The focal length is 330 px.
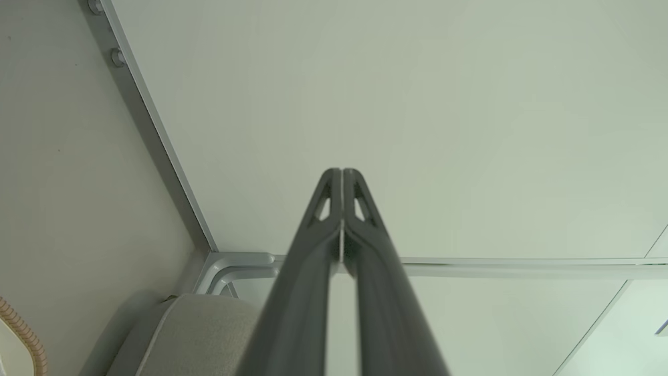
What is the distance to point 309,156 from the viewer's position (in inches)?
26.83

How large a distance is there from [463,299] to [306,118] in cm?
68.2

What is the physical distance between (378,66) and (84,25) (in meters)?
0.533

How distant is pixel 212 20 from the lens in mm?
513

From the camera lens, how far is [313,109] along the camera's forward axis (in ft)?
1.999

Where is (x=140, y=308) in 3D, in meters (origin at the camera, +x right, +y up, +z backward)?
(-0.428, -0.266, -0.729)

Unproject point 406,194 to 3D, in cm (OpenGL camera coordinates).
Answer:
(16.3, -1.3, -72.7)

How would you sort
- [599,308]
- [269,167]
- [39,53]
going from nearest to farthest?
[39,53] → [269,167] → [599,308]

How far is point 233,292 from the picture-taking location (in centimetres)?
104.3

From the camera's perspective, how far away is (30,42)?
45.2cm

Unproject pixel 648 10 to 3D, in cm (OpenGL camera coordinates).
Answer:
(46.1, 25.8, -43.3)

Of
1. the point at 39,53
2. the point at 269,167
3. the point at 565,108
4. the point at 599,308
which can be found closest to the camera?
the point at 39,53

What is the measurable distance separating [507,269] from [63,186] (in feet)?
3.191

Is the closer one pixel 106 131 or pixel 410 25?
pixel 410 25

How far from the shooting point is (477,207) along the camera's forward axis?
0.730 m

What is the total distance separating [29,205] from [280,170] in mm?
425

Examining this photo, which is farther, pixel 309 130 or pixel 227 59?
pixel 309 130

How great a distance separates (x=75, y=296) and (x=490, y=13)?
2.715ft

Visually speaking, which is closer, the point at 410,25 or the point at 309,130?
the point at 410,25

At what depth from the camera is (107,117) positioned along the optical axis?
2.019 feet

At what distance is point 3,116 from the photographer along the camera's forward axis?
1.397ft

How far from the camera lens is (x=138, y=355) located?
0.599 meters

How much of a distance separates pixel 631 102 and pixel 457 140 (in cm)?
29.1
